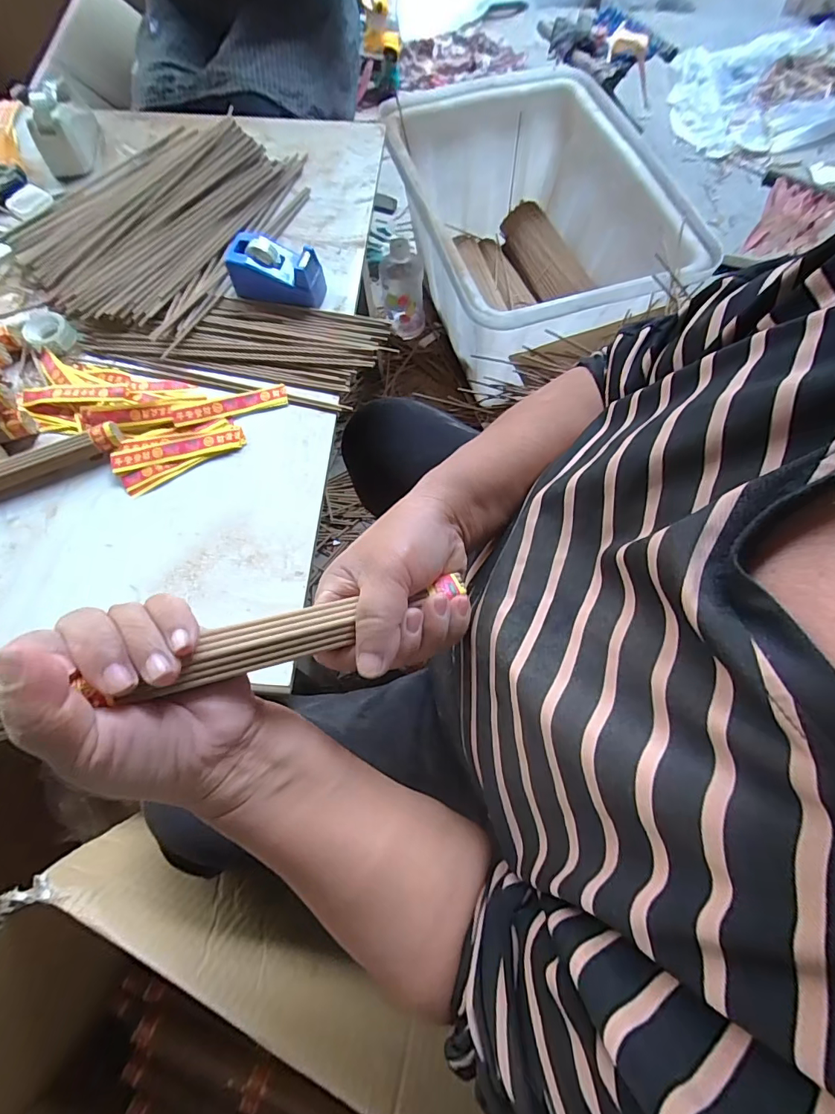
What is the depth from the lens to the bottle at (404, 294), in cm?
101.6
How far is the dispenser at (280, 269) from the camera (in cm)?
51.7
